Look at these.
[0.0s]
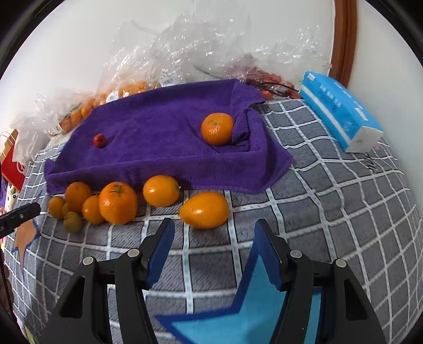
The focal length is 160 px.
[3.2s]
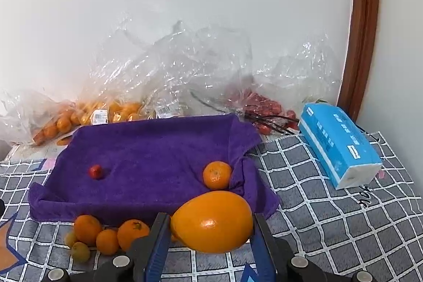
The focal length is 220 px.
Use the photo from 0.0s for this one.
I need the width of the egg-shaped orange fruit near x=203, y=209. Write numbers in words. Four centimetres.
